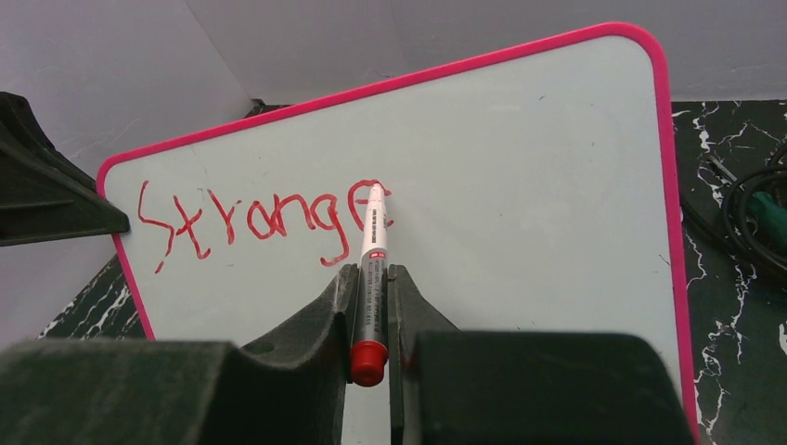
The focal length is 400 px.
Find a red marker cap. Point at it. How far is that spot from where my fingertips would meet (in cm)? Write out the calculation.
Where the fingertips would meet: at (372, 274), depth ≈ 14.9 cm
Red marker cap: at (367, 352), depth ≈ 10.4 cm
Forward = object depth − fingertip depth = 10.4 − 14.9 = -4.5 cm
Right of the fingertips ≈ 0.1 cm
Down from the fingertips ≈ 1.5 cm
Distance = √(forward² + right² + down²) = √((-4.5)² + 0.1² + 1.5²) = 4.7 cm
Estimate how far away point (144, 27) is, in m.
0.669
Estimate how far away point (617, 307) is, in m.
0.216
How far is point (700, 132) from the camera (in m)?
0.437
